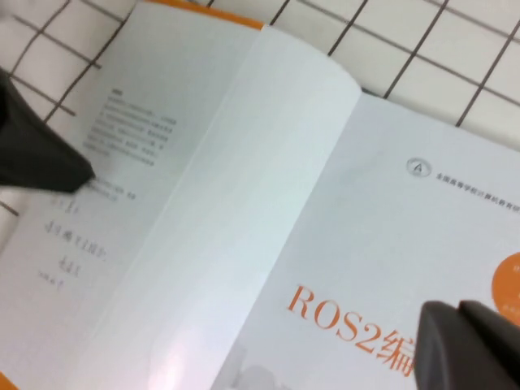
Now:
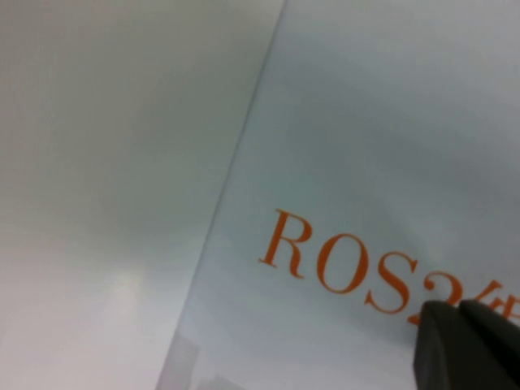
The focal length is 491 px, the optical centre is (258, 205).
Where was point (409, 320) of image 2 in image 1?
[357, 346]
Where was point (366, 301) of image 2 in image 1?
[337, 334]
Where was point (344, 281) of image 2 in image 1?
[327, 323]
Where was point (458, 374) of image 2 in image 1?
on the gripper
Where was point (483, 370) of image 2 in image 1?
on the gripper
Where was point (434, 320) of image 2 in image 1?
on the gripper
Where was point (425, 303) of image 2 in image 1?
on the gripper
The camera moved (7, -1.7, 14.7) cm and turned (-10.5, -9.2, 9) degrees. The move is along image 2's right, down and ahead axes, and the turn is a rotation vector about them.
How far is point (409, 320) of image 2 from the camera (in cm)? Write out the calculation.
Same point in image 1: (357, 346)
Lens distortion: small
Corrected for the turn = (357, 346) rotated by (10.5, 9.2, -9) degrees = (452, 234)
Disparity in y = 234 − 320 = -86 px
Pixels from centre = 234 − 205 = 29 px
Depth = (focal length × move down − pixels from centre × move ahead) ÷ disparity = (491 × (-1.7) − 29 × 14.7) ÷ (-86) = (-834.7 − 426.3) ÷ (-86) = -1261 ÷ (-86) = 14.7 cm
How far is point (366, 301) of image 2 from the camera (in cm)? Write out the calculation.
Same point in image 1: (337, 334)
Lens distortion: small
Corrected for the turn = (337, 334) rotated by (10.5, 9.2, -9) degrees = (430, 225)
Disparity in y = 225 − 301 = -76 px
Pixels from centre = 225 − 205 = 20 px
Depth = (focal length × move down − pixels from centre × move ahead) ÷ disparity = (491 × (-1.7) − 20 × 14.7) ÷ (-76) = (-834.7 − 294) ÷ (-76) = -1128.7 ÷ (-76) = 14.9 cm
